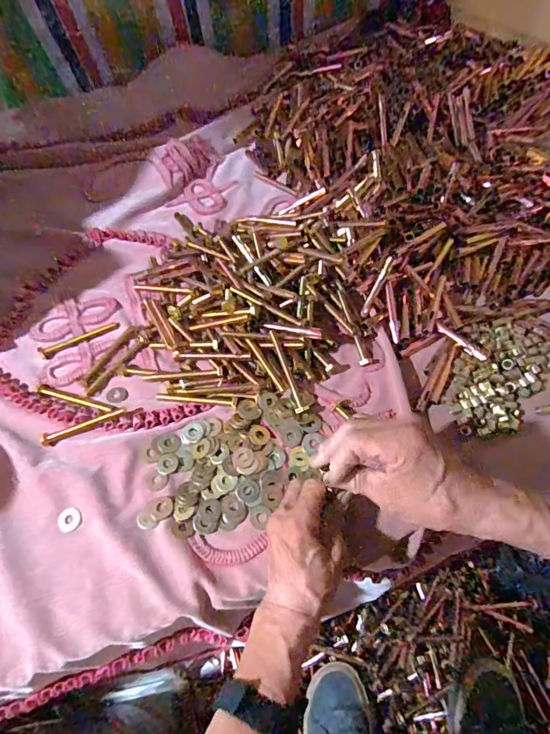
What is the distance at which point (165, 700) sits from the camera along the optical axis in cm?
72.9

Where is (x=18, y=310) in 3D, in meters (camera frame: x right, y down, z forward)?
(-0.365, -0.078, 0.622)

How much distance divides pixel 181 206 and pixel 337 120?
30.2 centimetres

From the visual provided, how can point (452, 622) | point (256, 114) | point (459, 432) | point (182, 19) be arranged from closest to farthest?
point (459, 432) < point (452, 622) < point (256, 114) < point (182, 19)

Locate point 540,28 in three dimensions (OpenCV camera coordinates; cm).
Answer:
(49.0, -62.3, 82.8)

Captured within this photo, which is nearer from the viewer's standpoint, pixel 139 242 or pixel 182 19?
pixel 139 242

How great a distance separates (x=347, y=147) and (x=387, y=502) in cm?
61.0

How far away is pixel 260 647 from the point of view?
1.151 ft

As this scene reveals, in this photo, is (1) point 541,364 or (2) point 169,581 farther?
(1) point 541,364

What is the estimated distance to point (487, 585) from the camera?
70.5 centimetres

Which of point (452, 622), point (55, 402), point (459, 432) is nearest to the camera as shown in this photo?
point (459, 432)

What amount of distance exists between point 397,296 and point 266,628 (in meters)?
0.427

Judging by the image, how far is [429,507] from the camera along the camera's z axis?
1.043ft

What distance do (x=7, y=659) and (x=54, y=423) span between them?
0.248m

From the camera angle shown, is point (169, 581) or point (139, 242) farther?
point (139, 242)

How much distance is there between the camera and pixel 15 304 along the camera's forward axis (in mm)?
626

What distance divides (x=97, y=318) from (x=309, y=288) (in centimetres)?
29.7

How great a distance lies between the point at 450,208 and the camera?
63.2 cm

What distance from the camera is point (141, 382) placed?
0.554 meters

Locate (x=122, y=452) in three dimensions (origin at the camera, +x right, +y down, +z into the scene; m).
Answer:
(-0.178, 0.100, 0.500)

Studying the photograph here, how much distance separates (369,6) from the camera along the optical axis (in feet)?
3.031

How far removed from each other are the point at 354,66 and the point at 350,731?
1.107 meters

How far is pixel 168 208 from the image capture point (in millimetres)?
716
